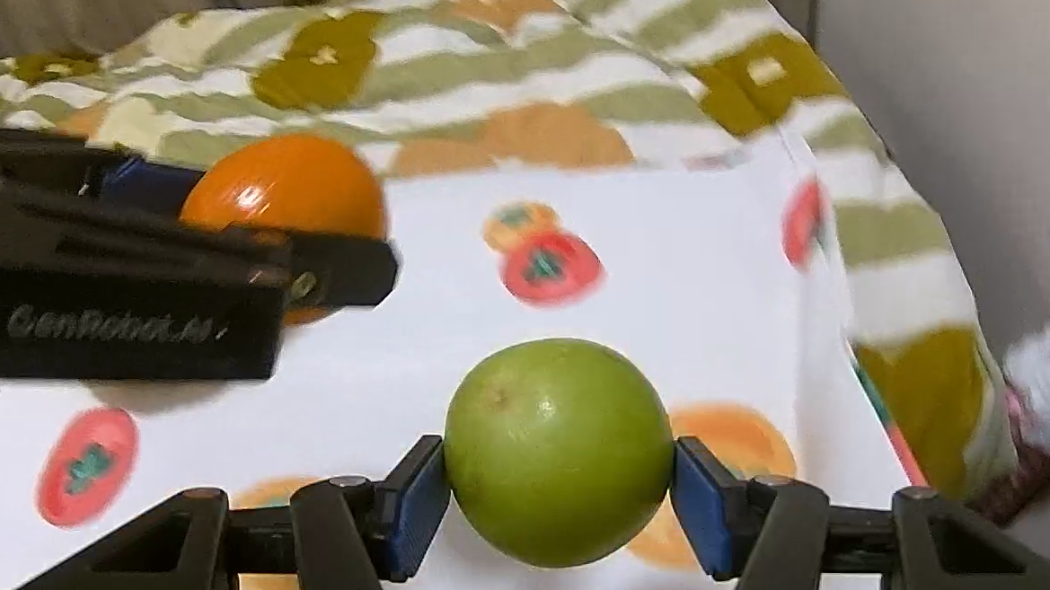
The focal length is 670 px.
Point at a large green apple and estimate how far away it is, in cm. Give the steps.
Location: (555, 434)
Edges: (446, 471), (671, 434)
Span in the image = sqrt((671 - 446)**2 + (471 - 434)**2) = 228 px
Real span ~ 4.5 cm
Distance from the camera = focal length * real span / span in the image = 670 * 4.5 / 228 = 13.2 cm
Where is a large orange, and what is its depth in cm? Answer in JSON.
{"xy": [286, 182], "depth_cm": 16.2}
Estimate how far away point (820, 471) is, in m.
0.254
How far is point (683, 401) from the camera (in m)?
0.318
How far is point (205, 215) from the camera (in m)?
0.163
